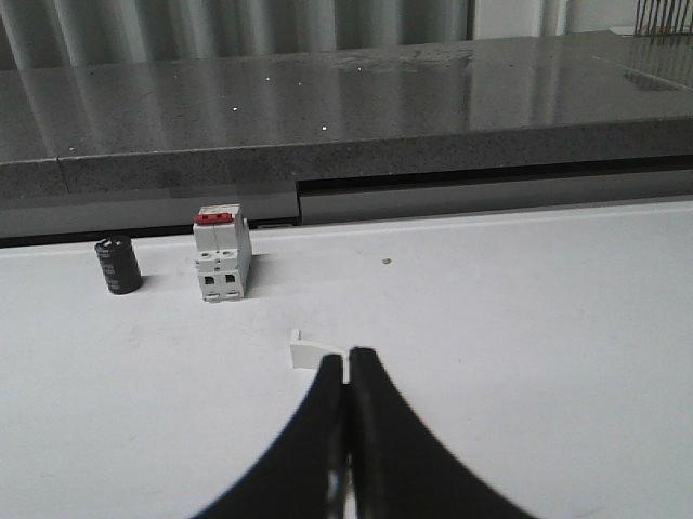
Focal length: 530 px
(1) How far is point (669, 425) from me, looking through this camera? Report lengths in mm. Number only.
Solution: 322
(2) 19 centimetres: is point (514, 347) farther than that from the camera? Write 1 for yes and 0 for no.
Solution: 1
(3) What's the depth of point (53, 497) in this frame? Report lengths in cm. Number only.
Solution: 30.1
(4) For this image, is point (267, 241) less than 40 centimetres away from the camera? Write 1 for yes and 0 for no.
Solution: 0
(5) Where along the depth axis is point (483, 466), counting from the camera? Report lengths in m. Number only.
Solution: 0.303
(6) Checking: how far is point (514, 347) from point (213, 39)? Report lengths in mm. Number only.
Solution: 864
